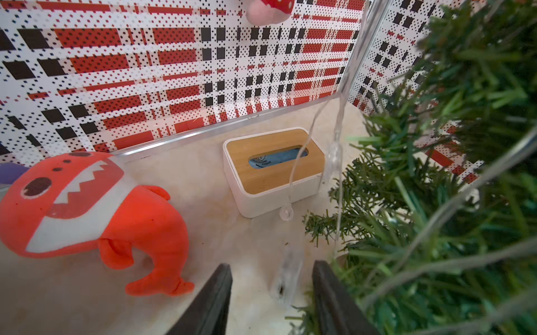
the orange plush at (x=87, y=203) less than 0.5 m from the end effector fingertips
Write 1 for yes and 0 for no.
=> 1
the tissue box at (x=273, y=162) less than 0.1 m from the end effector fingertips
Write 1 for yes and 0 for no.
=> 0
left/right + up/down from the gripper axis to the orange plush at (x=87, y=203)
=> left: 0.195 m, down: 0.035 m
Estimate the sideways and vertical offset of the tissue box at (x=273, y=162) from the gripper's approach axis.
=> right: 0.004 m, down: 0.054 m
